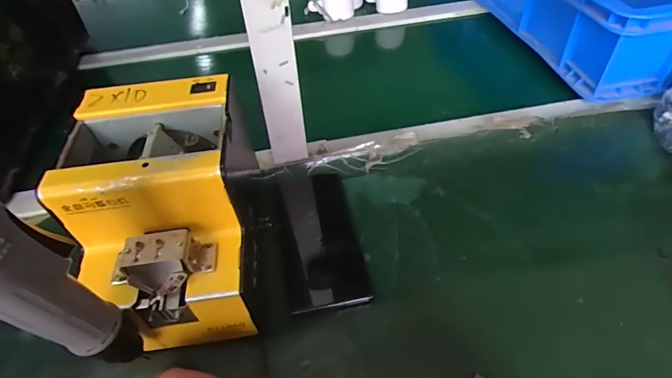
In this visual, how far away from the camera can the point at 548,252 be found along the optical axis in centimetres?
38.8

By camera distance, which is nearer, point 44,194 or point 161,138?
point 44,194

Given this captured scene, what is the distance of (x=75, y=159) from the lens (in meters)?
0.313

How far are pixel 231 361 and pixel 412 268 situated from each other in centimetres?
17.9

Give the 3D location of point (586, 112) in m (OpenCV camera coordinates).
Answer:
(0.311, -0.095, 0.497)

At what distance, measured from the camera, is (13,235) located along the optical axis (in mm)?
182

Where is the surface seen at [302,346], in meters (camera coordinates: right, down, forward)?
(-0.028, 0.131, 0.332)

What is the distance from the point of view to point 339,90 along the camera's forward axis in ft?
2.852

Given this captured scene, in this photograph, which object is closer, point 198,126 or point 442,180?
point 198,126

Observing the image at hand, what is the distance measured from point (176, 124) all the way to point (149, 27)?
699 millimetres

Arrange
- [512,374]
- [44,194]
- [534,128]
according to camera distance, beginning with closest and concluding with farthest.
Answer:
[44,194], [512,374], [534,128]

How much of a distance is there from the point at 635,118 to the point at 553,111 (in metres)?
0.101

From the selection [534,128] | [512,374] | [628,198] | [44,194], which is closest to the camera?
[44,194]

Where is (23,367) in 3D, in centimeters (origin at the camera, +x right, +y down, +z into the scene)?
(-25.8, 14.8, 33.0)

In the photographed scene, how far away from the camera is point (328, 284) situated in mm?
652

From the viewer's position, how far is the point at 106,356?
260 millimetres

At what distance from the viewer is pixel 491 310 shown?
349 mm

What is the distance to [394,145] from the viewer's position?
0.462m

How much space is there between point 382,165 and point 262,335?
0.228 meters

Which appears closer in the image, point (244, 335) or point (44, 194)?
point (44, 194)

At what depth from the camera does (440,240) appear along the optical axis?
398 mm

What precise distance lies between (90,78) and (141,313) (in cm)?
67.4

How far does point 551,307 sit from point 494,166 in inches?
6.72
